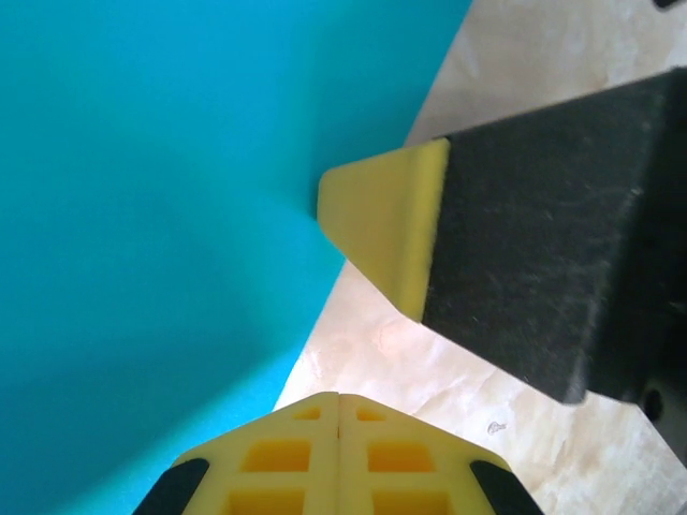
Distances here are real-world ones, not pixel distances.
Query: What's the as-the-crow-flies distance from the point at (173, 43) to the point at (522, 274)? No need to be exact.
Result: approx. 79 mm
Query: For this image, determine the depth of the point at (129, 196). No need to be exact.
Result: approx. 85 mm
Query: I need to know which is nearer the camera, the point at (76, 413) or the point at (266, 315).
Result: the point at (76, 413)
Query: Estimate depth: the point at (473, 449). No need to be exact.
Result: approx. 68 mm
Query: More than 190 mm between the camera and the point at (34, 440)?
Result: no
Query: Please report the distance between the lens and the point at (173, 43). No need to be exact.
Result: approx. 84 mm
